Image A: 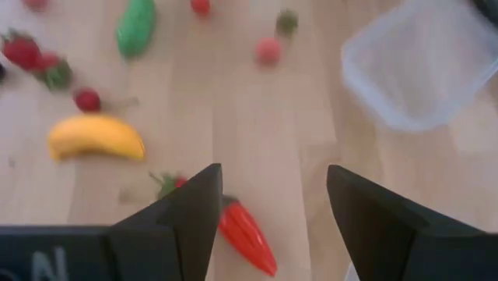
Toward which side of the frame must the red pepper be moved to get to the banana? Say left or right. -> left
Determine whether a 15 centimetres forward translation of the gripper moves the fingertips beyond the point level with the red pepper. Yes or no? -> Yes.
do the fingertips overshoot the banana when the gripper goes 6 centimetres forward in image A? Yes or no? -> No.
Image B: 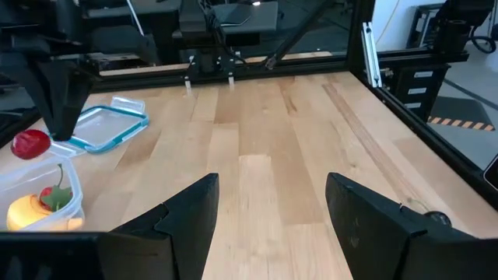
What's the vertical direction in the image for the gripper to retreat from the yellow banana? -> up
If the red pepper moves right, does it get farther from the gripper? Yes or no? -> No.
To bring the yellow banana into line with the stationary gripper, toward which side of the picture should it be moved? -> right
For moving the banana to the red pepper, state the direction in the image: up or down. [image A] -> down
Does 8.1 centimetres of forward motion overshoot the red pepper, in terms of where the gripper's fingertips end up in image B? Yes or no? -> No.
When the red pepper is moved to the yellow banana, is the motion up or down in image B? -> down
